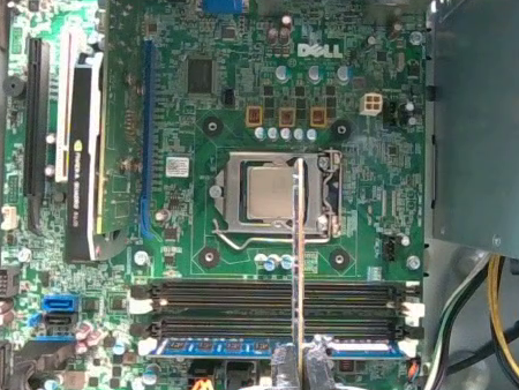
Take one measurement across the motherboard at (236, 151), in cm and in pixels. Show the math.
Physical size: about 24.3 cm
Endpoints: (5, 148), (423, 154)
Size in the image = sqrt((423 - 5)^2 + (154 - 148)^2) = 418 px
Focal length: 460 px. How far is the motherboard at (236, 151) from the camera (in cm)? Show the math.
Depth = focal length * physical size / size in the image = 460 * 24.3 / 418 = 26.7 cm
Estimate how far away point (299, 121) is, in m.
0.266
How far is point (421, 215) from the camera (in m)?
0.268
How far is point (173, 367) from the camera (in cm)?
26.1
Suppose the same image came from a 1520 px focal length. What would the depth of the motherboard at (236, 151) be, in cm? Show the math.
Depth = focal length * physical size / size in the image = 1520 * 24.3 / 418 = 88.4 cm
